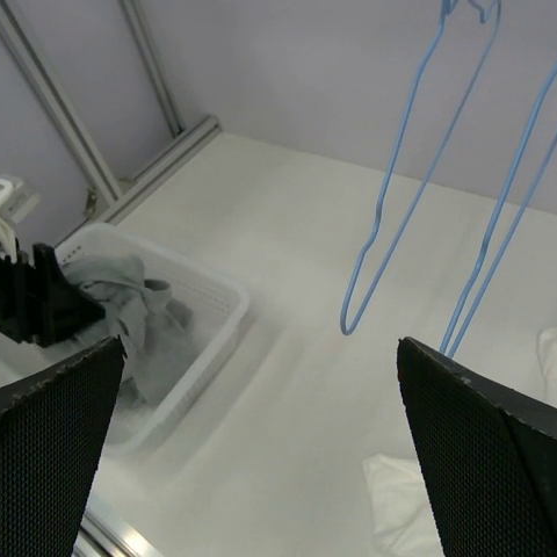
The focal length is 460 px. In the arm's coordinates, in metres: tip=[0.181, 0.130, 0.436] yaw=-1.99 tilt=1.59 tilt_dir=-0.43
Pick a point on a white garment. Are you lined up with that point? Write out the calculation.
White garment: pixel (405, 533)
Going straight down, the gripper lands: below the image
Gap right in the image ~ 0.076 m
Gap up in the image ~ 0.023 m
Image right, in the arm's axes = (cos(yaw), sin(yaw)) = (cos(-1.99), sin(-1.99)) = (-0.407, -0.913)
Image up, in the arm's axes = (-sin(yaw), cos(yaw)) = (0.913, -0.407)
Move = gap right * image right + gap up * image up = 0.076 * (-0.407, -0.913) + 0.023 * (0.913, -0.407) = (-0.010, -0.079) m
Target = tip + move = (0.181, 0.130) + (-0.010, -0.079) = (0.171, 0.051) m
Distance to move = sqrt((-0.010)**2 + (-0.079)**2) = 0.080 m
Lined up (within 0.02 m)? 0.080 >= 0.02, so no
